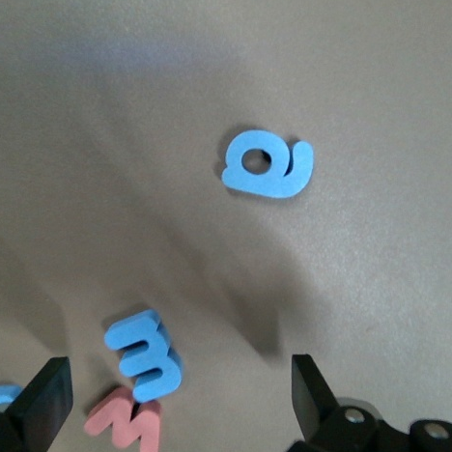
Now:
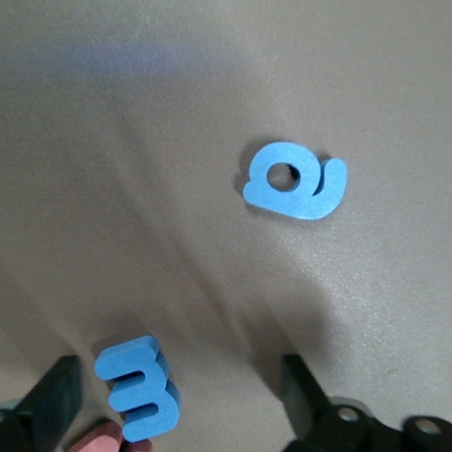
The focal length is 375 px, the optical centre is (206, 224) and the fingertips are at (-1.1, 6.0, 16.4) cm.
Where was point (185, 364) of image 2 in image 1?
[184, 333]
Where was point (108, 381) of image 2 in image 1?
[118, 350]
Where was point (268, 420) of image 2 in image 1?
[262, 379]
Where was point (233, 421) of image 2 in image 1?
[230, 382]
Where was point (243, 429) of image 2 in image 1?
[240, 388]
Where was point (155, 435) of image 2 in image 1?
[161, 395]
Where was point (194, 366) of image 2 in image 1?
[192, 334]
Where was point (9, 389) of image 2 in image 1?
[33, 364]
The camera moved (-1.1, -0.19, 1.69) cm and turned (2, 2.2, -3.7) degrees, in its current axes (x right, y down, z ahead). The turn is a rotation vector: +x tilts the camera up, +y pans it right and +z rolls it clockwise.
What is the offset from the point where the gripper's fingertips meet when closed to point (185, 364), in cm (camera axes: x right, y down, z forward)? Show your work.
Same point in image 1: (184, 333)
Lens distortion: small
Corrected for the turn = (184, 333) rotated by (-2, -2.2, 3.7) degrees = (162, 346)
Parallax in x = 162 - 185 = -23 px
Pixels from centre = 162 - 206 = -44 px
Depth = (focal length * move right - pixels from centre * move ahead) / parallax = (375 * (-1.1) - (-44) * 1.69) / (-23) = (-412.5 - (-74.36)) / (-23) = -338.14 / (-23) = 14.7 cm
Right of the camera = (x - centre x) * depth / focal length = (185 - 206) * 14.7 / 375 = -0.8 cm
Down from the camera = (y - centre y) * depth / focal length = (364 - 224) * 14.7 / 375 = 5.5 cm
From the fingertips = (right, down, depth) - fingertips = (-0.8, 5.5, 14.7) - (-1.1, 6.0, 16.4) = (0.3, -0.5, -1.7) cm
Between the fingers? yes
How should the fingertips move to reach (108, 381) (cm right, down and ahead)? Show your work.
Same point in image 1: (118, 350)
Lens distortion: small
Corrected for the turn = (118, 350) rotated by (-2, -2.2, 3.7) degrees = (93, 360)
Parallax in y = 360 - 381 = -21 px
Pixels from centre = 360 - 224 = 136 px
Depth = (focal length * move down - pixels from centre * move ahead) / parallax = (375 * (-0.19) - 136 * 1.69) / (-21) = (-71.25 - 229.84) / (-21) = -301.09 / (-21) = 14.3 cm
Right of the camera = (x - centre x) * depth / focal length = (108 - 206) * 14.3 / 375 = -3.7 cm
Down from the camera = (y - centre y) * depth / focal length = (381 - 224) * 14.3 / 375 = 6.0 cm
From the fingertips = (right, down, depth) - fingertips = (-3.7, 6.0, 14.3) - (-1.1, 6.0, 16.4) = (-2.6, 0.0, -2.1) cm
Between the fingers? maybe
